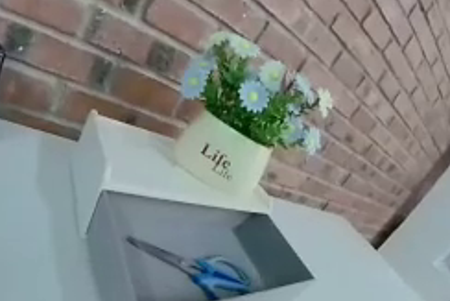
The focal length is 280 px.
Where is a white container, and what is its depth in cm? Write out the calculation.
Location: (225, 159)
Edges: (182, 133), (259, 178)
Apparent size = sqrt((259 - 182)^2 + (178 - 133)^2) = 89 px
Actual size: about 11.3 cm
Distance from the camera = focal length * actual size / apparent size = 280 * 11.3 / 89 = 35.6 cm
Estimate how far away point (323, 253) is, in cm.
57.0
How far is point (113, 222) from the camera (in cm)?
21.5
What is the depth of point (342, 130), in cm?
70.3
